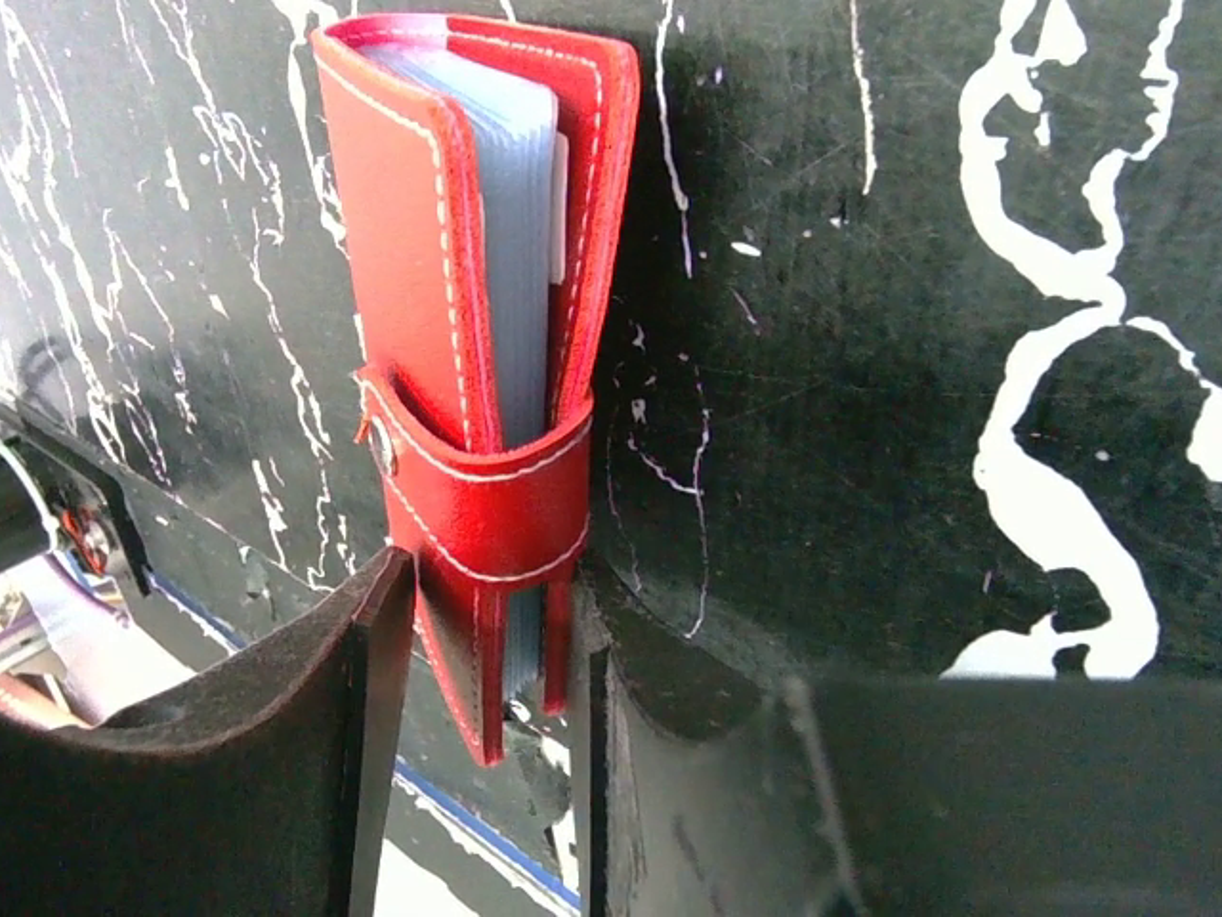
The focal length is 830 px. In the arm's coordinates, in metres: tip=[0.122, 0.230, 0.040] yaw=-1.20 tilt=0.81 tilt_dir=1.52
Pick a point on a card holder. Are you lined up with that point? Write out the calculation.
Card holder: pixel (482, 497)
Where the gripper would land if lowered straight down: (583, 499)
Error right in the picture ≈ 0.024 m, ignoring height (the point only appears left of the landing spot because of the viewpoint)
Error up in the picture ≈ 0.037 m
Picture right, in the arm's axes = (cos(yaw), sin(yaw)) = (cos(-1.20), sin(-1.20)) = (0.362, -0.932)
Picture up, in the arm's axes = (-sin(yaw), cos(yaw)) = (0.932, 0.362)
Move = error right × picture right + error up × picture up = 0.024 × (0.362, -0.932) + 0.037 × (0.932, 0.362) = (0.043, -0.009) m
New position = tip + move = (0.122, 0.230) + (0.043, -0.009) = (0.165, 0.221) m
Length of the move = √(0.043² + (-0.009)²) = 0.044 m
Lined up (within 0.02 m)? 0.044 ≥ 0.02, so no
